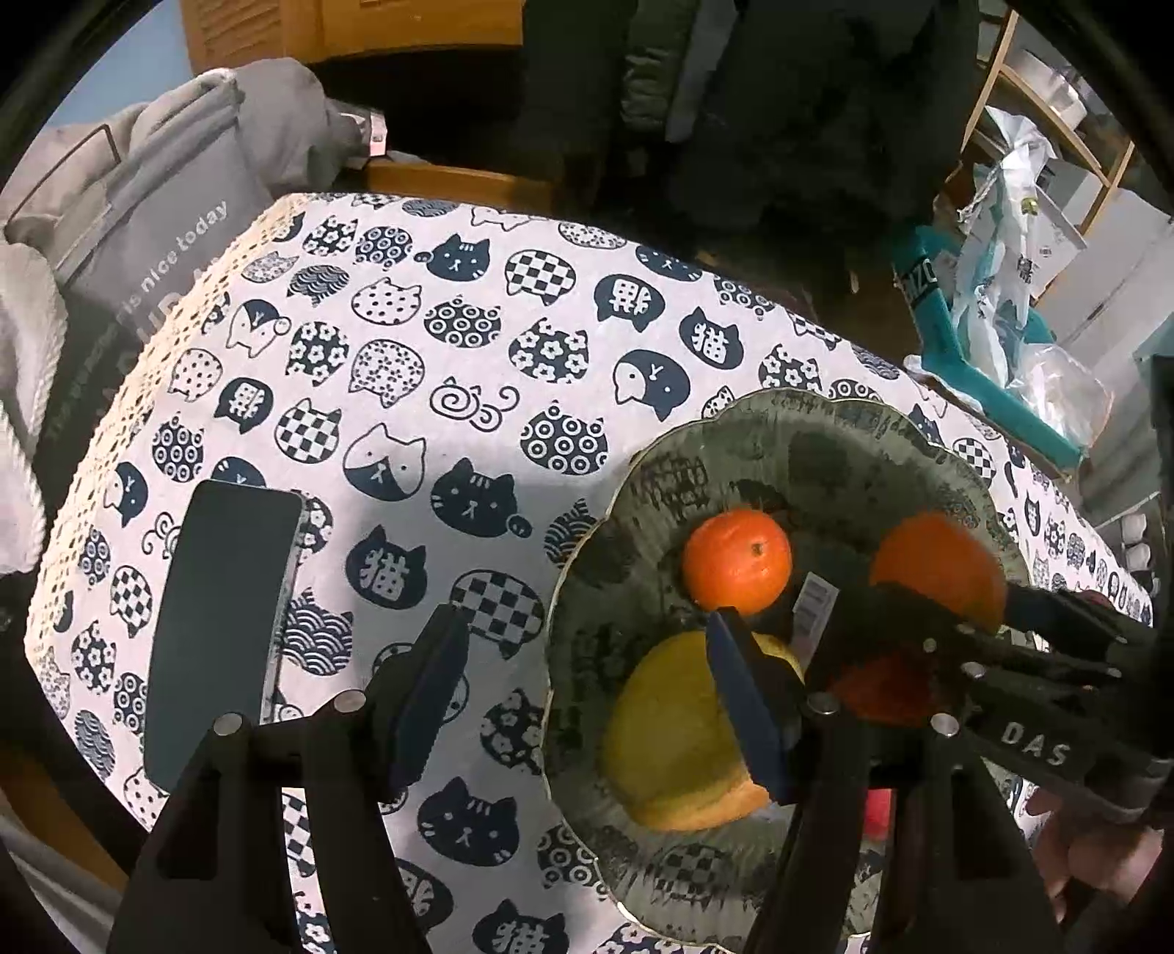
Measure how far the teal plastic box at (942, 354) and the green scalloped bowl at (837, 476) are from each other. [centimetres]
27.7 cm
